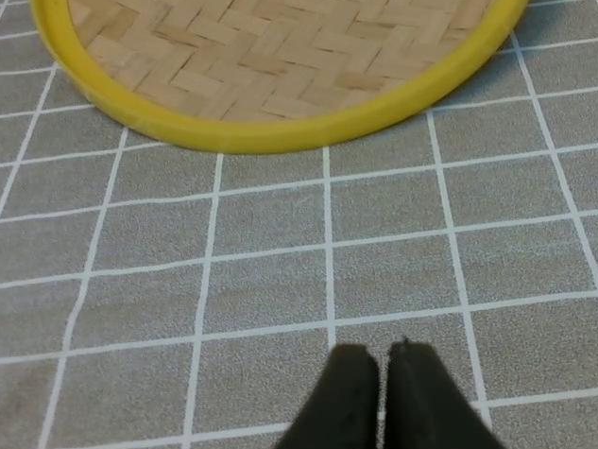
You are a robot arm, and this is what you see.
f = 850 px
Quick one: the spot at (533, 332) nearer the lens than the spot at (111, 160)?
Yes
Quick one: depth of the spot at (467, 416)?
Approx. 3.7 in
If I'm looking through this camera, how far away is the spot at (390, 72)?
Approx. 15.1 in
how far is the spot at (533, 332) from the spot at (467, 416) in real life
Approx. 7.8 in
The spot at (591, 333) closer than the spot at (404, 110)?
Yes
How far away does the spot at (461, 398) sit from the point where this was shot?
Approx. 3.9 in
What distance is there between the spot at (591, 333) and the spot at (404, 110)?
Approx. 5.3 in
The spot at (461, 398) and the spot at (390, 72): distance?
Approx. 11.9 in
